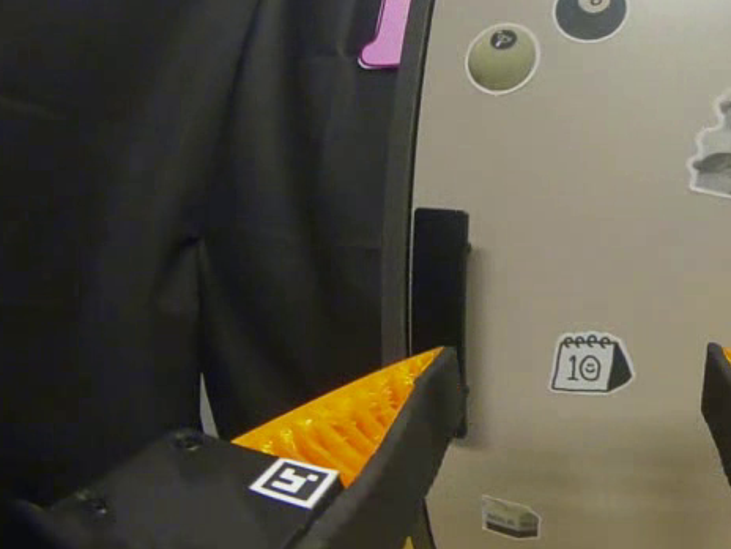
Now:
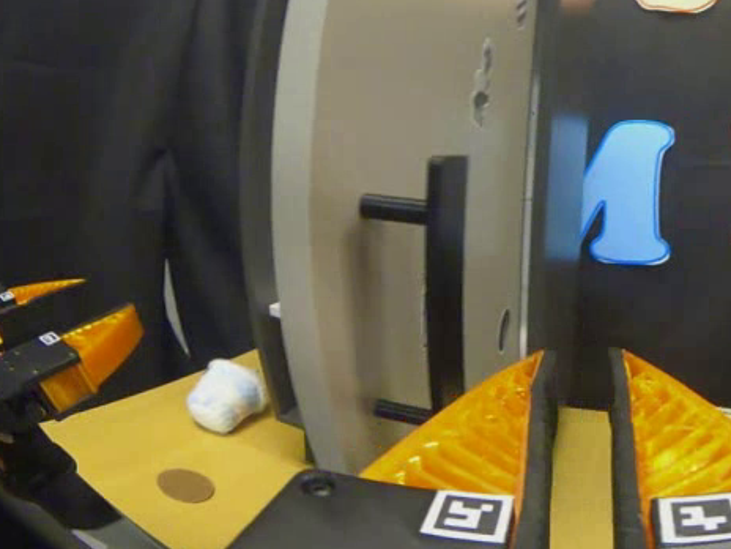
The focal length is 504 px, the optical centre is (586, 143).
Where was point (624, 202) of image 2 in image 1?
out of view
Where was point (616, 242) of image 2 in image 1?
out of view
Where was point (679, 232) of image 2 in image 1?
out of view
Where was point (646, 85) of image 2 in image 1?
out of view
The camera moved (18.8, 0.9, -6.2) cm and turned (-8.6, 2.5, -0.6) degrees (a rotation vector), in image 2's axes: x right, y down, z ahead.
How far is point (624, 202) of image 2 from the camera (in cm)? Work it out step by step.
In image 1: out of view, so can't triangulate
Depth ≈ 103.7 cm
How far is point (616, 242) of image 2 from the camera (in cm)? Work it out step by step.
In image 1: out of view, so can't triangulate
Depth ≈ 103.4 cm
